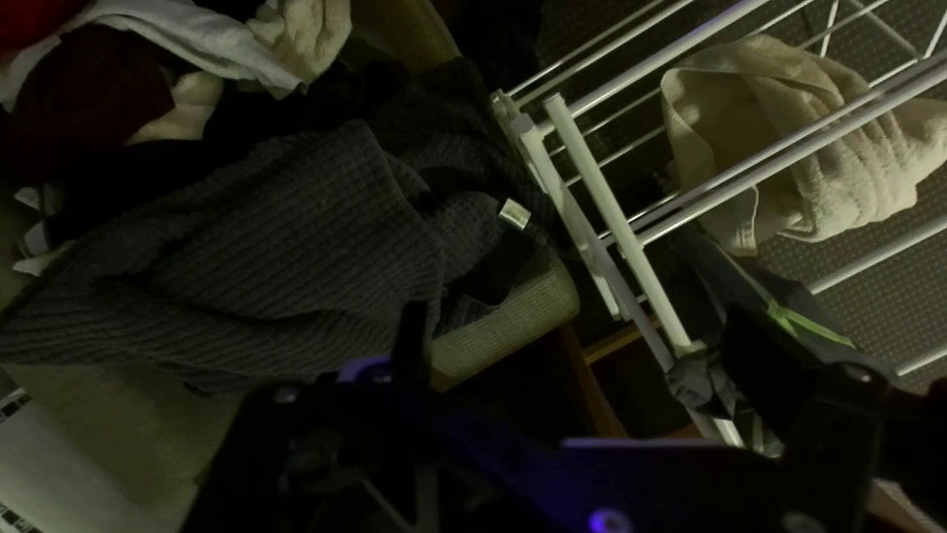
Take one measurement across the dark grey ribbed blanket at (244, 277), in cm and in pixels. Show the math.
Real size ≈ 69.5 cm
Edge pixels: (16, 363), (524, 173)
Size in the image = √((524 - 16)² + (363 - 173)²) = 542 px
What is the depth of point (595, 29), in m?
1.339
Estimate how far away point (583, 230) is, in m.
0.539
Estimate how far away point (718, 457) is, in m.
0.094
